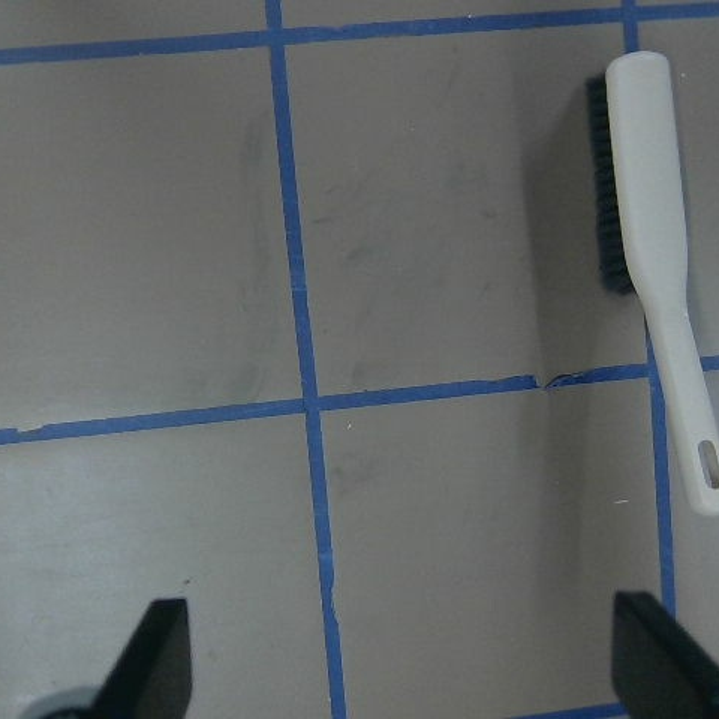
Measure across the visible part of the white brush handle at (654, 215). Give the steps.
True size: about 27.5 cm
Edge pixels: (631, 55), (698, 511)
Apparent size = sqrt((698 - 631)^2 + (511 - 55)^2) = 461 px
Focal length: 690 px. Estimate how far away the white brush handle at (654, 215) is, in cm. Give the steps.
Depth = focal length * true size / apparent size = 690 * 27.5 / 461 = 41.2 cm
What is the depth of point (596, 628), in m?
0.49
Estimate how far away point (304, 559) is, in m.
0.47
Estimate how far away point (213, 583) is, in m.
0.47
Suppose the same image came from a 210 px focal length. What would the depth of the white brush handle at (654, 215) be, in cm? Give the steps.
Depth = focal length * true size / apparent size = 210 * 27.5 / 461 = 12.5 cm
